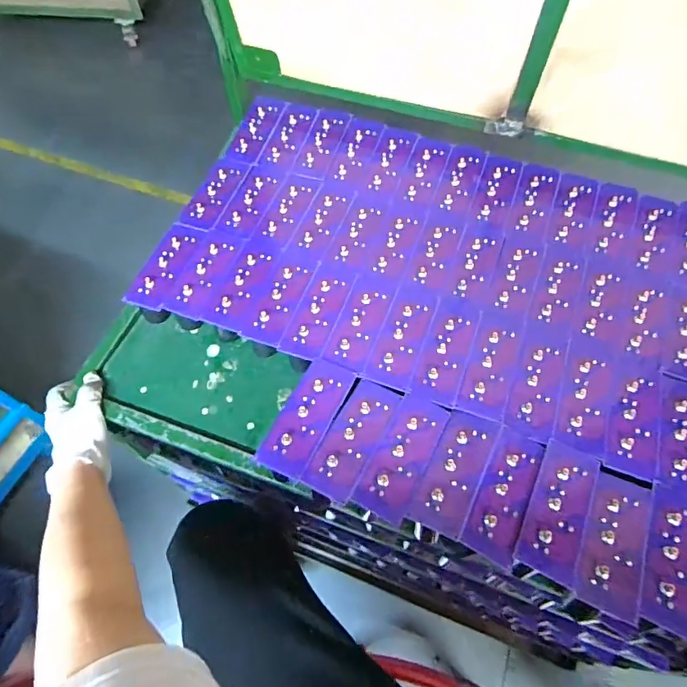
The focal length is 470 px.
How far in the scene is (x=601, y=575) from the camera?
436 millimetres

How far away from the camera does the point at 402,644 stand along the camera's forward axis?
1079 mm

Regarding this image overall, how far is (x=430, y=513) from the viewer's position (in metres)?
0.46

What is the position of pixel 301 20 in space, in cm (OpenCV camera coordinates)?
(-5.6, -43.1, 63.4)

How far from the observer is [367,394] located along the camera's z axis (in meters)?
0.53

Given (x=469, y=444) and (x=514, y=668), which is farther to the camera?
(x=514, y=668)

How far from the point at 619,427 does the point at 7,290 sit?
1.93 meters

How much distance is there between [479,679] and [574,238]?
0.98m

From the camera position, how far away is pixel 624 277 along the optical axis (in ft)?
2.04

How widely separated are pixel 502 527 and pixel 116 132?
2.63 metres

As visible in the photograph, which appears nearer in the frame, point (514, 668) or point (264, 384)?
point (264, 384)

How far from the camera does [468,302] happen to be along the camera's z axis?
59.7cm

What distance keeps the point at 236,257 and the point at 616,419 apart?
500mm

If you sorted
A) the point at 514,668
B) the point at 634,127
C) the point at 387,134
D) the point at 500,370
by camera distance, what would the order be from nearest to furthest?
the point at 500,370 < the point at 387,134 < the point at 634,127 < the point at 514,668

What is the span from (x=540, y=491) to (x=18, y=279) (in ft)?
6.11

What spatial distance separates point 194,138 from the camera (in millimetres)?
2413

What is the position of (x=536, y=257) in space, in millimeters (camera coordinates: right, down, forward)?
(257, -114, 631)

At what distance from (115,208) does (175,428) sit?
211.1 cm

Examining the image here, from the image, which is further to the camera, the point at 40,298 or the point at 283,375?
the point at 40,298

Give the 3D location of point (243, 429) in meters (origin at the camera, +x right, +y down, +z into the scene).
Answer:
(-0.119, 0.102, 0.568)

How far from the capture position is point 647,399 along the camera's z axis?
21.23 inches

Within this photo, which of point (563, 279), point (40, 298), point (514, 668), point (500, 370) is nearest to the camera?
point (500, 370)

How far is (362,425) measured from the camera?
51.3cm
